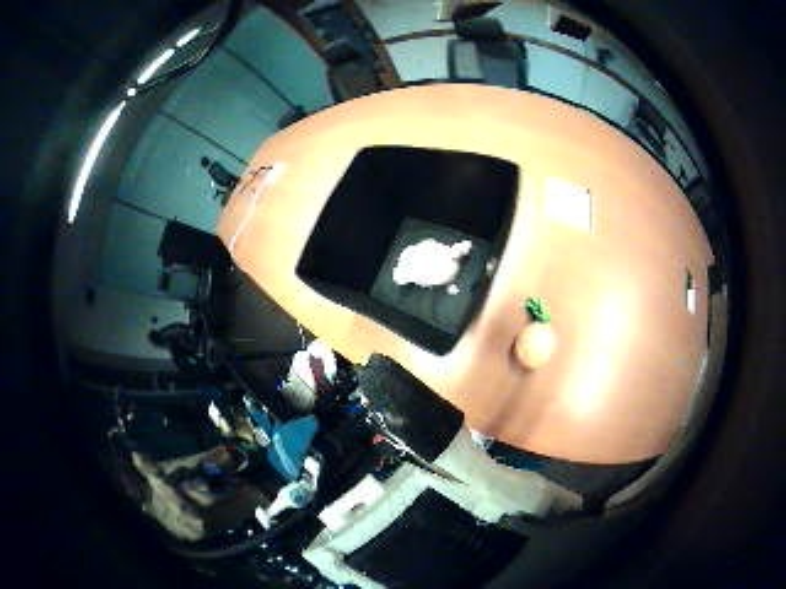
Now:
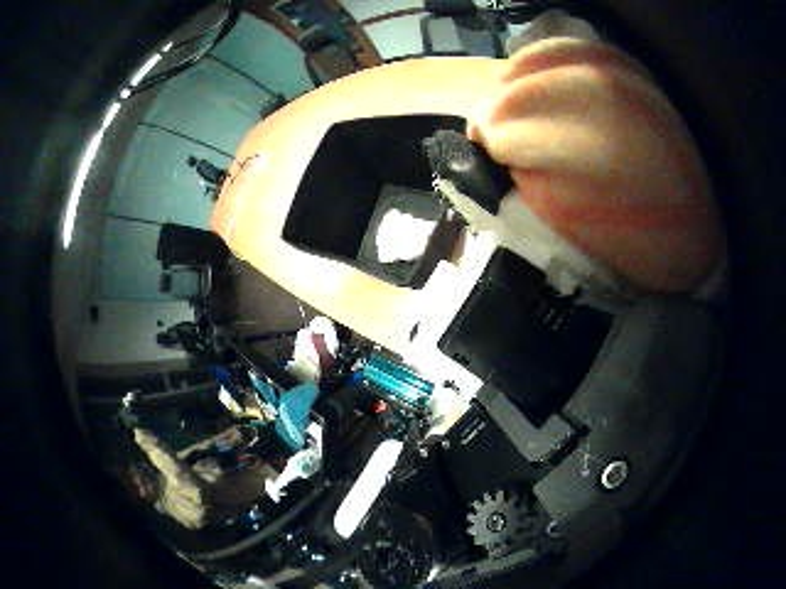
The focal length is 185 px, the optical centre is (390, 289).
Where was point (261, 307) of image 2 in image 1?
[260, 324]
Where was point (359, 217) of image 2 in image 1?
[378, 249]
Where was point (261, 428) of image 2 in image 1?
[252, 453]
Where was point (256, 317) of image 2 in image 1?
[254, 334]
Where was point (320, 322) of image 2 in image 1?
[319, 345]
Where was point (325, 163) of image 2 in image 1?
[348, 190]
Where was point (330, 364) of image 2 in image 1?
[326, 390]
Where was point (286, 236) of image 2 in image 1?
[299, 270]
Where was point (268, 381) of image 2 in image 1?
[264, 409]
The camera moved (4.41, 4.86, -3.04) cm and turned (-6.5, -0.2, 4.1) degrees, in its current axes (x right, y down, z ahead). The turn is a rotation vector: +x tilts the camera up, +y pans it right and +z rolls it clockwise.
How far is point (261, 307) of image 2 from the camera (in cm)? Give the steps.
In image 1: (260, 324)
Lens distortion: too large to triangulate
Depth ≈ 207.9 cm
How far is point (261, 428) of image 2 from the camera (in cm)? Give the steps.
In image 1: (252, 453)
Lens distortion: too large to triangulate
Depth ≈ 61.0 cm
